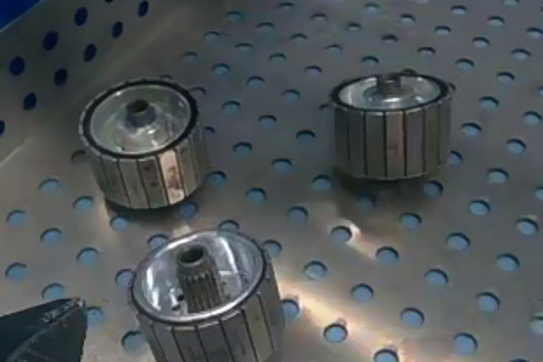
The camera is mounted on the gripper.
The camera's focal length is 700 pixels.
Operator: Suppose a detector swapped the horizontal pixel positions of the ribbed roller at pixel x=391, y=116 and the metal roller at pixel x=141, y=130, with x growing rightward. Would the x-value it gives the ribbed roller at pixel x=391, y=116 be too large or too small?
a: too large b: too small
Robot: b
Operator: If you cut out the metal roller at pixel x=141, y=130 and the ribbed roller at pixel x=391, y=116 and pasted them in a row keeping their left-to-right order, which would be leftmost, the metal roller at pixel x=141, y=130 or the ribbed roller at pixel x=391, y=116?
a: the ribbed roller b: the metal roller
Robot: b
